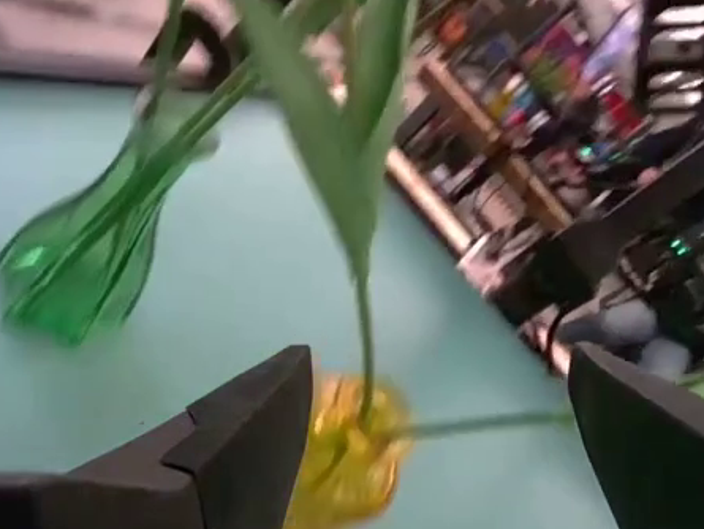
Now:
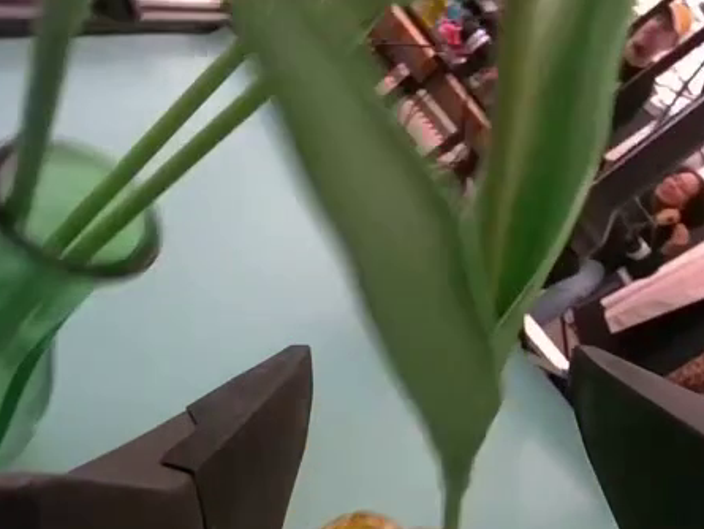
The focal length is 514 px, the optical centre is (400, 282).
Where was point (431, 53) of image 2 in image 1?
[494, 138]
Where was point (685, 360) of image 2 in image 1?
out of view
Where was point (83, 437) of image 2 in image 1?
[157, 327]
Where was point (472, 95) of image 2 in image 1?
[536, 174]
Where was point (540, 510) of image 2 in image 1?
[546, 508]
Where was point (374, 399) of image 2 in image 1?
[385, 371]
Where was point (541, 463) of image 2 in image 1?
[555, 472]
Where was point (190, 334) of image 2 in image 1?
[240, 288]
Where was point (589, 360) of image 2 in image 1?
on the gripper
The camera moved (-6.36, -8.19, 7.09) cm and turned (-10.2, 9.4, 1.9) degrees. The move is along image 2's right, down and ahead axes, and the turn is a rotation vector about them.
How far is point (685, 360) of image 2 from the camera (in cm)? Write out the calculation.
Same point in image 1: out of view, so can't triangulate
Depth by eye ≈ 280.3 cm
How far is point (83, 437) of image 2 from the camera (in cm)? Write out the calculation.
Same point in image 1: (157, 327)
Lens distortion: small
Corrected for the turn = (157, 327) rotated by (10.2, -9.4, -1.9) degrees = (45, 245)
Disparity in y = 245 − 437 = -192 px
Pixels from centre = 245 − 282 = -37 px
Depth = (focal length × move down − pixels from centre × move ahead) / disparity = (514 × (-8.19) − (-37) × 7.09) / (-192) = (-4209.66 − (-262.33)) / (-192) = -3947.33 / (-192) = 20.6 cm
